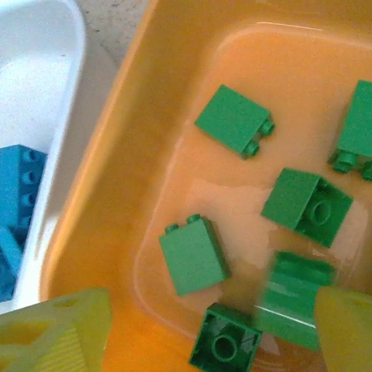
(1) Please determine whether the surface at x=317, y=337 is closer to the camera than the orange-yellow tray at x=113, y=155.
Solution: yes
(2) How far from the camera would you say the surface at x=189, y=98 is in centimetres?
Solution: 20.6 centimetres
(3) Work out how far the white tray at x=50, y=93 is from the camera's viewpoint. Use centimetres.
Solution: 25.4 centimetres
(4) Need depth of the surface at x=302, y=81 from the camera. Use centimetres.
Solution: 19.0 centimetres
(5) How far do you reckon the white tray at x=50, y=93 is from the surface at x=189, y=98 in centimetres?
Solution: 12.3 centimetres
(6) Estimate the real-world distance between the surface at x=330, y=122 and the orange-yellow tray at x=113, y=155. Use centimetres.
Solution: 13.0 centimetres
